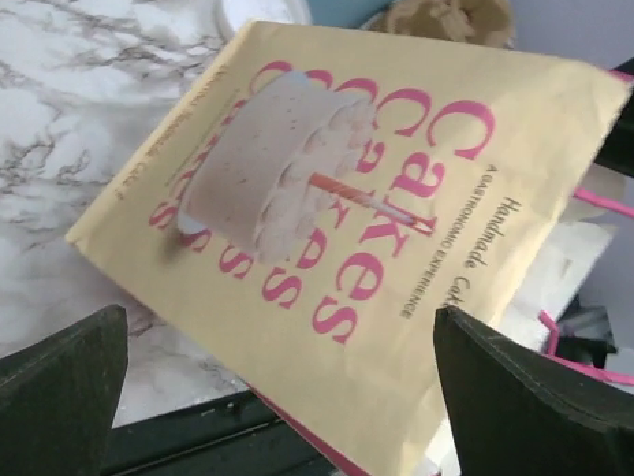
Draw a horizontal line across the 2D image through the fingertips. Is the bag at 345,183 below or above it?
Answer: above
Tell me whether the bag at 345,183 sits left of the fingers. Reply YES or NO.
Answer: NO
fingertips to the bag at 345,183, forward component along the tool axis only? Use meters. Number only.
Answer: 0.117
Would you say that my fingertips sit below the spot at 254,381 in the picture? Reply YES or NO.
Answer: NO
